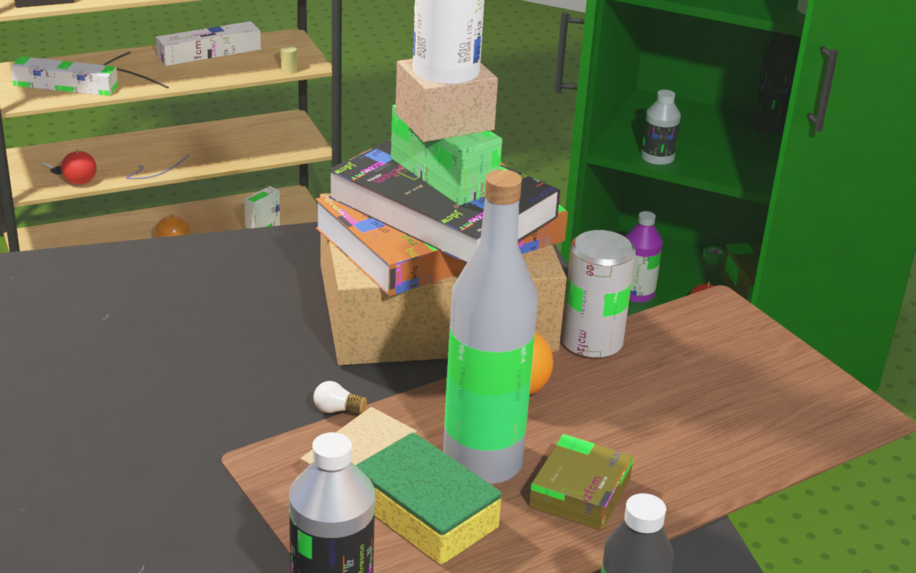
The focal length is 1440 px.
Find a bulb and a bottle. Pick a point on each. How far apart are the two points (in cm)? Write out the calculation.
Bulb: pixel (338, 399), depth ≈ 139.6 cm
Bottle: pixel (491, 343), depth ≈ 125.0 cm
Offset across the image ≈ 15.7 cm
Depth offset = 139.6 − 125.0 = 14.6 cm
Straight-line distance = √(offset across the image² + depth offset²) = √(15.7² + 14.6²) = 21.4 cm
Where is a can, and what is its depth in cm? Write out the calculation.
Location: (597, 294)
Edges: (589, 357), (605, 231)
Span in the image = √((605 − 589)² + (357 − 231)²) = 127 px
Real span ≈ 13.3 cm
Distance from the camera = focal length × real span / span in the image = 1440 × 13.3 / 127 = 150.8 cm
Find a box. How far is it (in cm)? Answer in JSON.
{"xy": [448, 160], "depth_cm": 143.2}
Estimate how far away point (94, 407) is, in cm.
140.7
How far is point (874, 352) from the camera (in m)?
2.470
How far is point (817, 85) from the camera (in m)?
2.120
